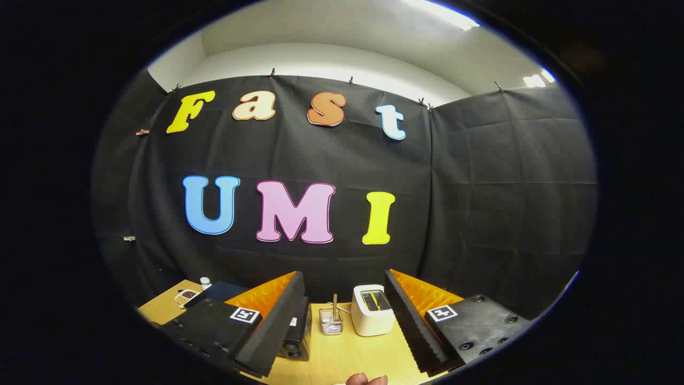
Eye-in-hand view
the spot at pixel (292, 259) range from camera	740 millimetres
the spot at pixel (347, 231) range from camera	817 millimetres
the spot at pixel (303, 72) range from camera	816 millimetres
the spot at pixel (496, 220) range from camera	622 millimetres
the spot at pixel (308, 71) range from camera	829 millimetres
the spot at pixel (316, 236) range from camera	775 millimetres
